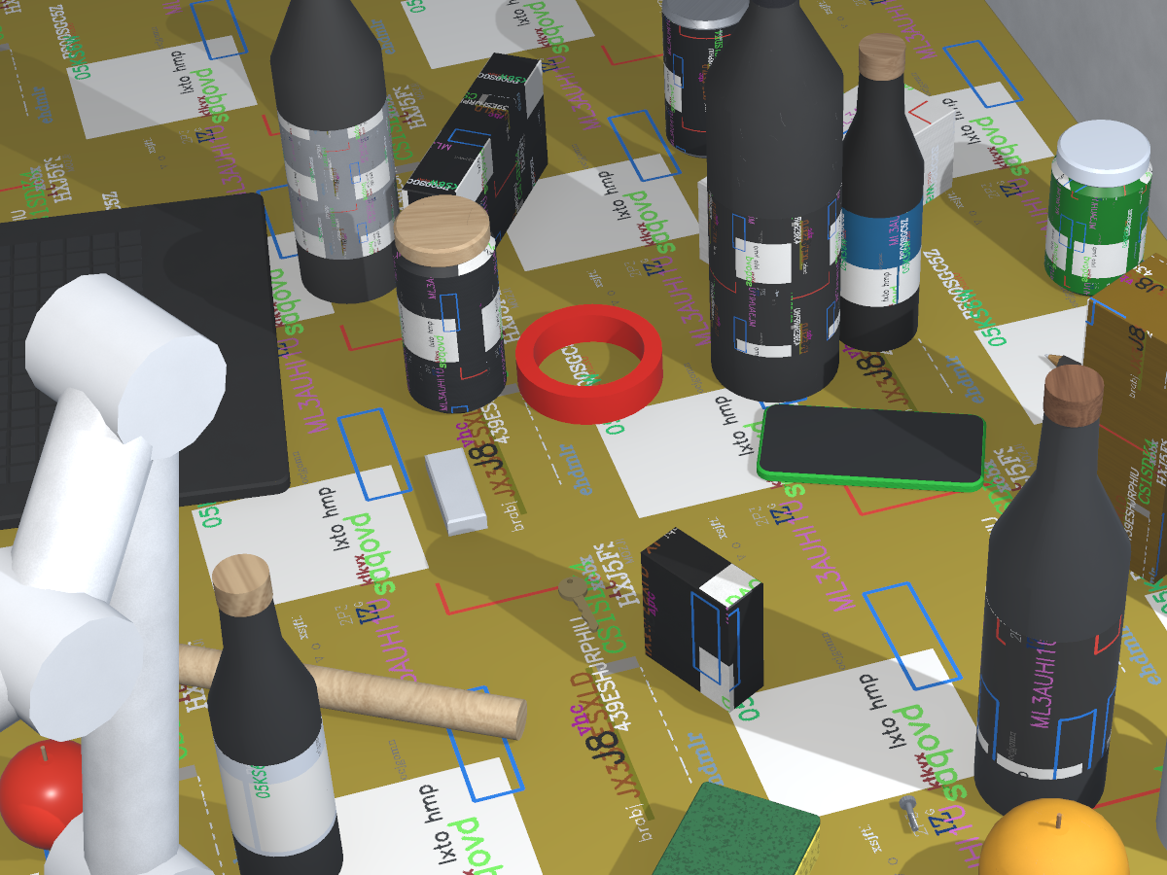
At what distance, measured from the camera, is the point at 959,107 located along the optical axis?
215.4cm

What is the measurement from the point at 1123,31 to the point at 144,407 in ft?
4.226

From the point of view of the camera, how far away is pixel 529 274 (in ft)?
6.638

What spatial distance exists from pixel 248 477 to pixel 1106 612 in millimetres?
611

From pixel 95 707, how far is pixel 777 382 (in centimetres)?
75.2

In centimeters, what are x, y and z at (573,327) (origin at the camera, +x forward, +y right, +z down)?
(195.2, -0.7, -7.7)

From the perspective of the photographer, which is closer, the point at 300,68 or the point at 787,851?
the point at 787,851

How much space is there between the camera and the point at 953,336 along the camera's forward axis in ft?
6.392

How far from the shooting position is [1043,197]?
206.3cm

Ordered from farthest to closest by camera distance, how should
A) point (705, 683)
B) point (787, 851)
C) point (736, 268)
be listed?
point (736, 268) → point (705, 683) → point (787, 851)

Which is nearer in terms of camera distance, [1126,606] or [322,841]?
[322,841]

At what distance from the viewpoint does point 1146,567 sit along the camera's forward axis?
1.753 m

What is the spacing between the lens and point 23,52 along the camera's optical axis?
227.2cm

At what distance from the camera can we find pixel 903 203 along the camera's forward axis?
186.1 centimetres

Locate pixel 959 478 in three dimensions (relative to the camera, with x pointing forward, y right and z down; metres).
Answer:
(1.827, 0.244, 0.027)

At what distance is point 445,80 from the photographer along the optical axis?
2215mm

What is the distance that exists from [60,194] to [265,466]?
0.378m
